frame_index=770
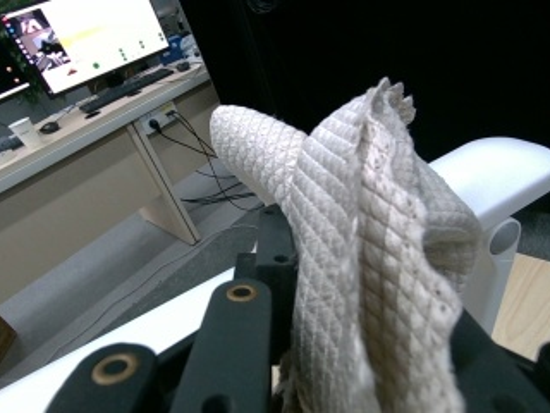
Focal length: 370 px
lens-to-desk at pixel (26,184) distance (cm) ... 134
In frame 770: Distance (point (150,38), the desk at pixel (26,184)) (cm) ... 93
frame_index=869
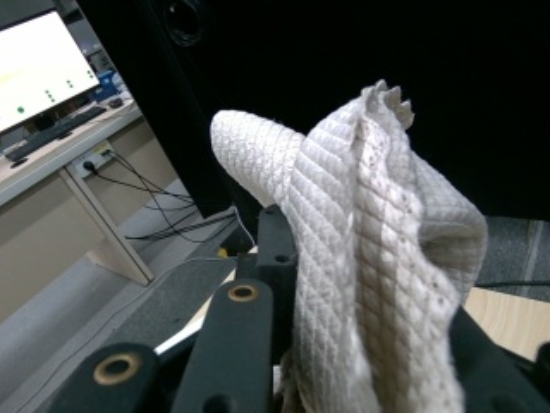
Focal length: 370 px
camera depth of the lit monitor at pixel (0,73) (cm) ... 156
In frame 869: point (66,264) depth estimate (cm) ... 153
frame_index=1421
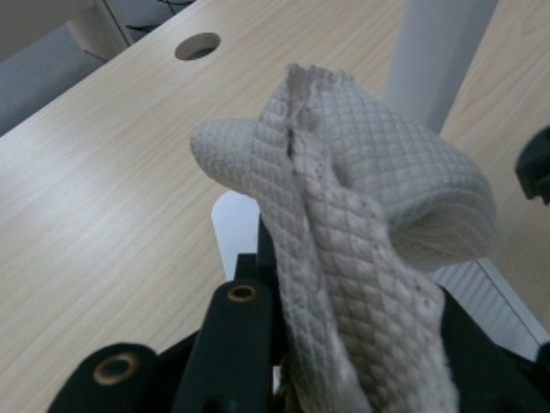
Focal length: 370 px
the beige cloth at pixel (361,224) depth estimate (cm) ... 7
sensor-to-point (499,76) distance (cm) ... 27
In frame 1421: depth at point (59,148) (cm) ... 33
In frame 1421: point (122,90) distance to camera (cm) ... 37
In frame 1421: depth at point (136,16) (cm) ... 202
